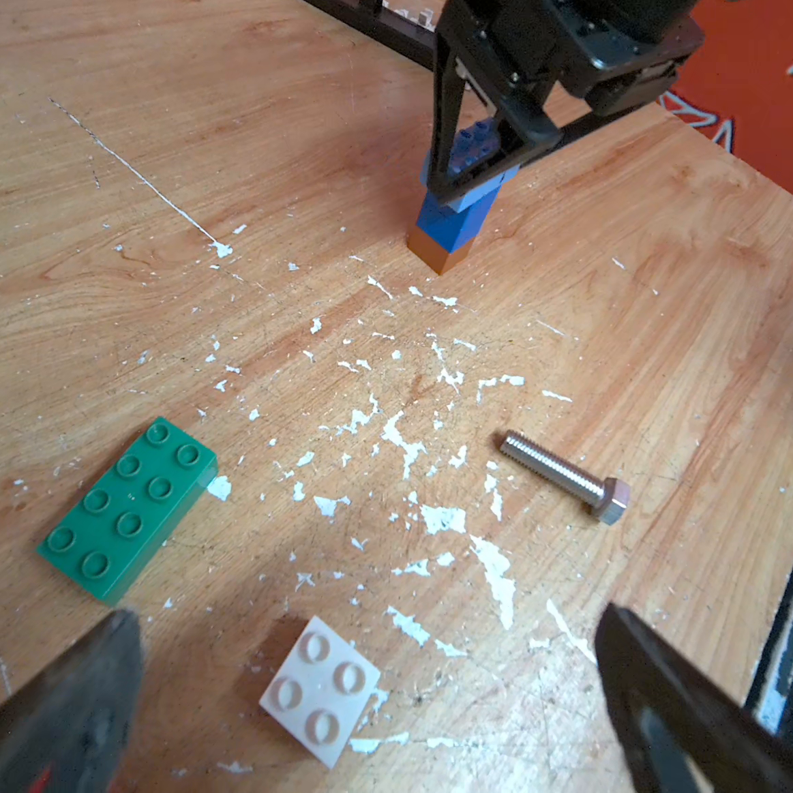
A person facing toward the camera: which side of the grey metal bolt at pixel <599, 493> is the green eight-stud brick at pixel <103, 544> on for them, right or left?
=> right
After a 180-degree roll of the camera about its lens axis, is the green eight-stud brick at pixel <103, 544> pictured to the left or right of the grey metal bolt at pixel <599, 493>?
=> right
